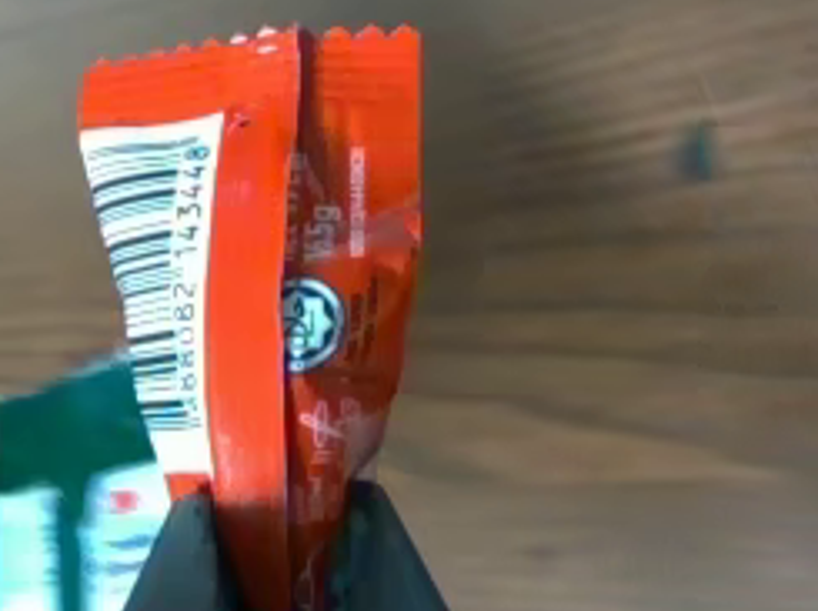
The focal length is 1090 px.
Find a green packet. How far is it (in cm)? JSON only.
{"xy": [75, 505], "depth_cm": 37.1}
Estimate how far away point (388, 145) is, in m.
0.097
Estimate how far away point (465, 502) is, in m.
0.282
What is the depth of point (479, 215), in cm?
30.6
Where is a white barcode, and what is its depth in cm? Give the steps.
Pixel: (148, 161)
Edges: (151, 128), (151, 442)
Size in pixels = 442 − 128 = 314 px
Actual size ≈ 2.8 cm
Depth = focal length × actual size / size in pixels = 1090 × 2.8 / 314 = 9.7 cm
